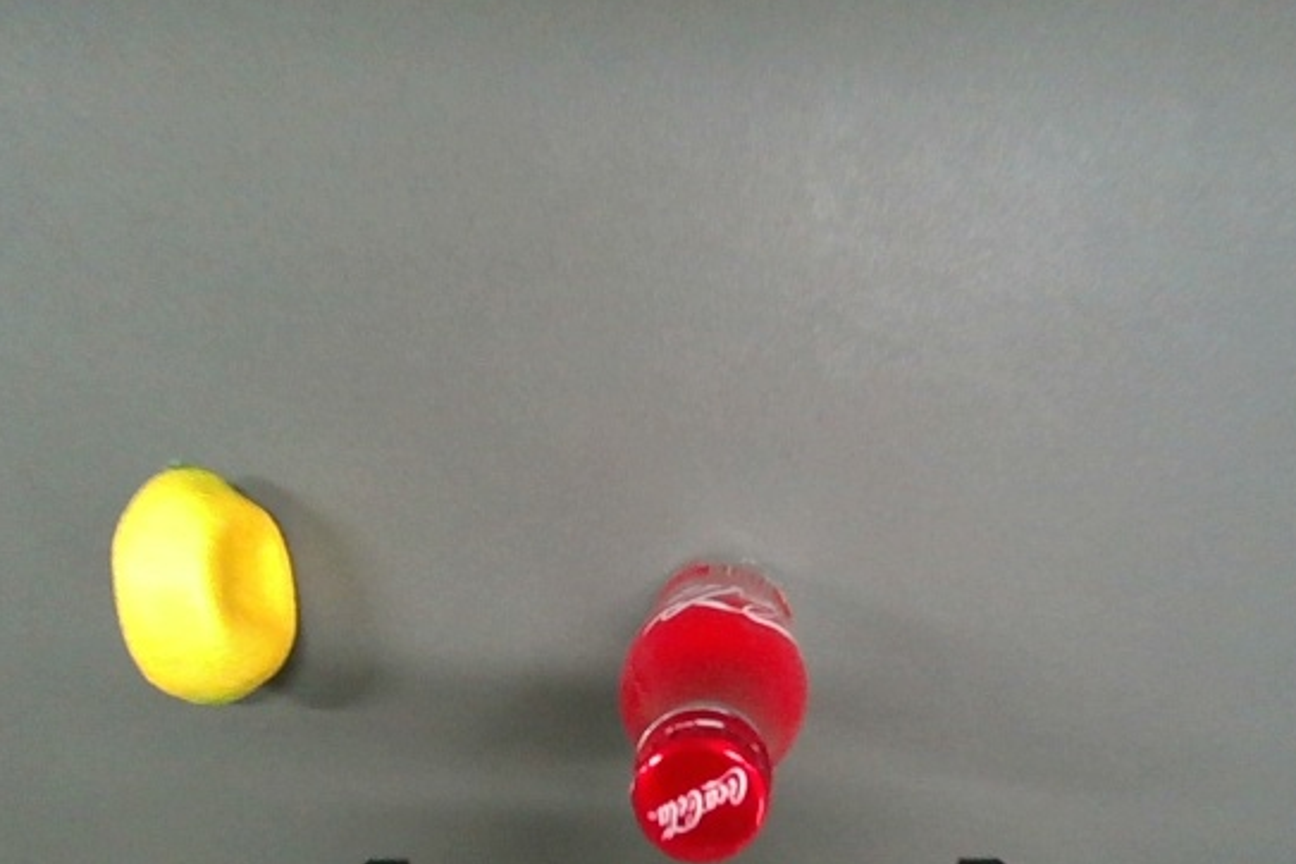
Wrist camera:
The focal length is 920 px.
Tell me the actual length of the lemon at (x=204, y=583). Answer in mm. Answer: It's about 86 millimetres long.
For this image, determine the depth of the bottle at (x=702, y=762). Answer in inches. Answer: That's 6.8 inches.
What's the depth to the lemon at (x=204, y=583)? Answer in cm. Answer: It's roughly 30.7 centimetres from the lens.
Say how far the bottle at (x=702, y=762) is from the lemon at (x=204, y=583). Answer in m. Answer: Roughly 0.221 metres in a straight line.
